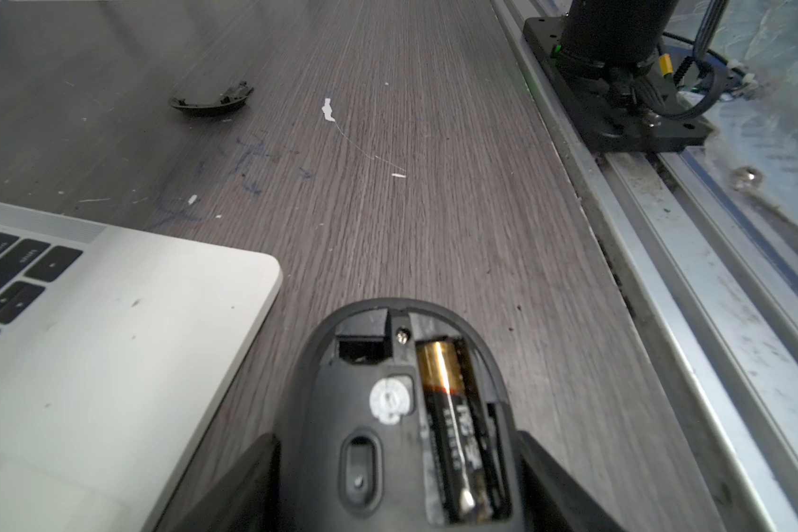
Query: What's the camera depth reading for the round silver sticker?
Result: Close to 8.1 cm.
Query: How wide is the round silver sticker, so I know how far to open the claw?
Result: Around 1.0 cm, I'd say.
